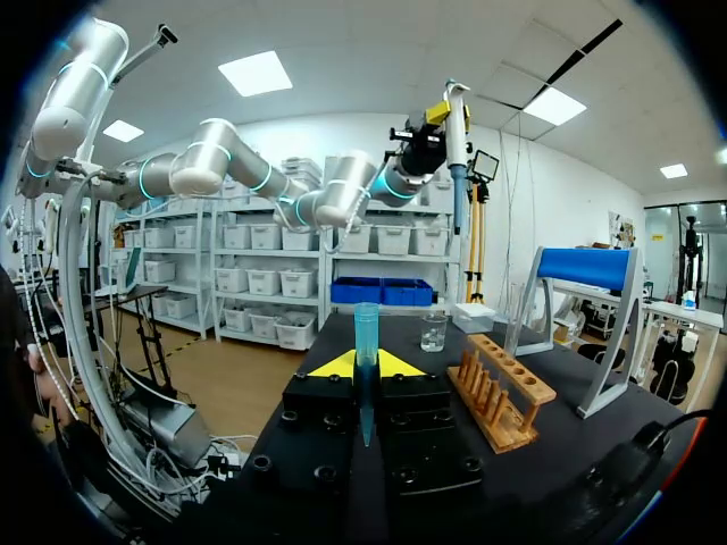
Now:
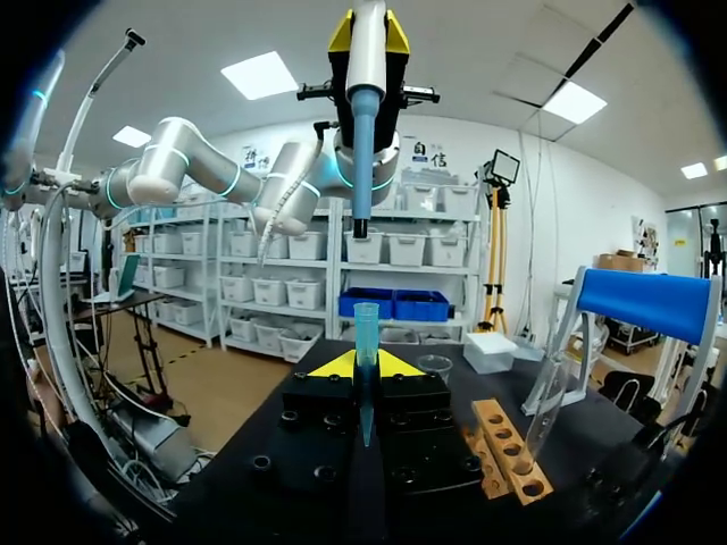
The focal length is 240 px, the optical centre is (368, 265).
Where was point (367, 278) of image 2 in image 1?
[356, 267]
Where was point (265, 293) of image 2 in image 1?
[259, 283]
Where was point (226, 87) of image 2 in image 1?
[222, 84]
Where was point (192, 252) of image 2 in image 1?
[185, 245]
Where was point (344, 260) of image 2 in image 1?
[335, 250]
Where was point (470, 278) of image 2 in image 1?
[452, 266]
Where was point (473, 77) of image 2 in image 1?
[458, 81]
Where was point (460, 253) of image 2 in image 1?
[442, 243]
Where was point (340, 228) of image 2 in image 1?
hidden
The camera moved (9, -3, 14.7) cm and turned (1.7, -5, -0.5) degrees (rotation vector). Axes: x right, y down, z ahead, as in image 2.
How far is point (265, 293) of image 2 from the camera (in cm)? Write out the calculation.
Same point in image 1: (259, 283)
Lens distortion: too large to triangulate
Depth: about 196.0 cm
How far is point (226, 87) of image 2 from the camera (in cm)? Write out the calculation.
Same point in image 1: (222, 84)
Lens distortion: too large to triangulate
Depth: about 158.0 cm
